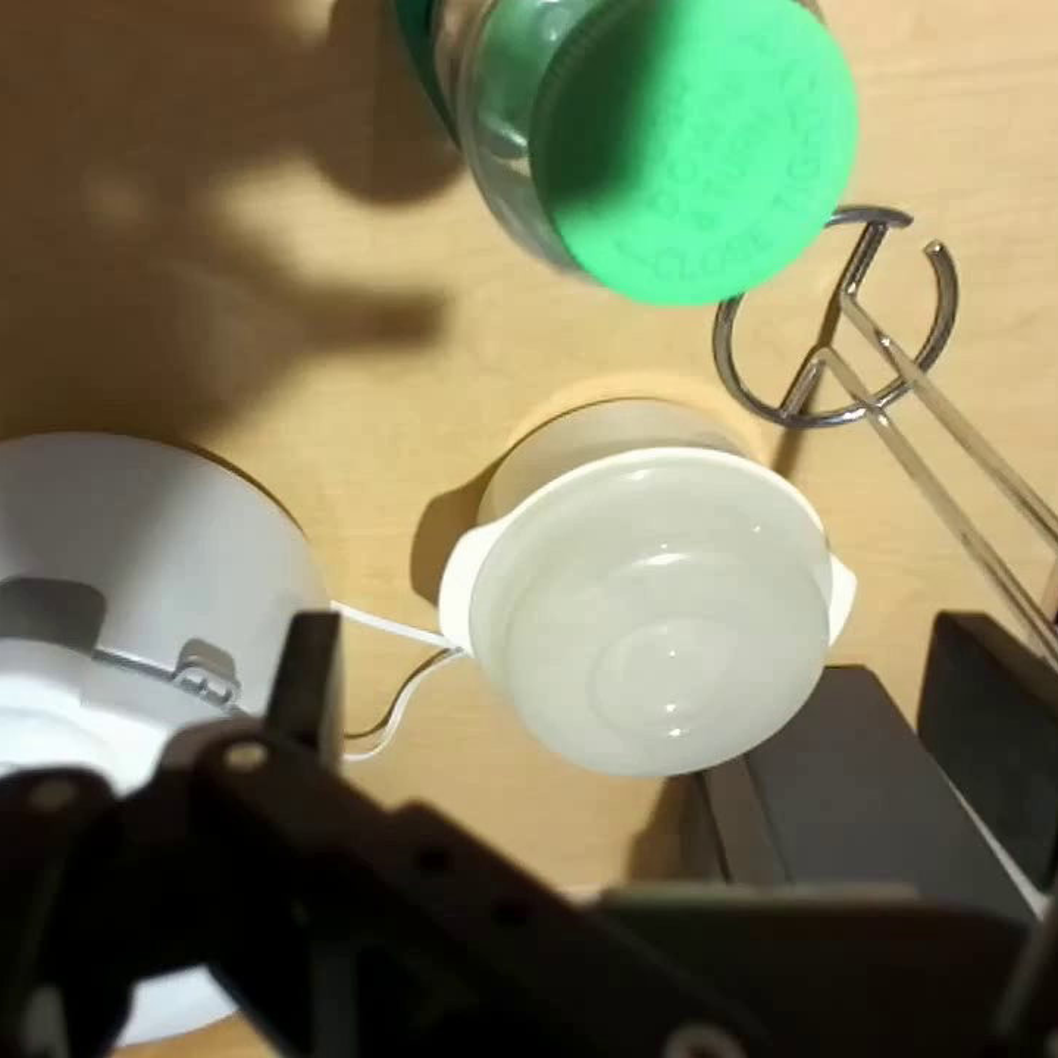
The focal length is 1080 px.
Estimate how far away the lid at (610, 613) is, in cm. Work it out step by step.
Actual span ≈ 18.9 cm
Endpoints: (472, 613), (826, 613)
Span in pixels = 826 - 472 = 354 px
Distance from the camera = focal length * actual span / span in pixels = 1080 * 18.9 / 354 = 57.7 cm
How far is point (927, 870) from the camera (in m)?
0.601
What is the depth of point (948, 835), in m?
0.622
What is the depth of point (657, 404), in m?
0.632
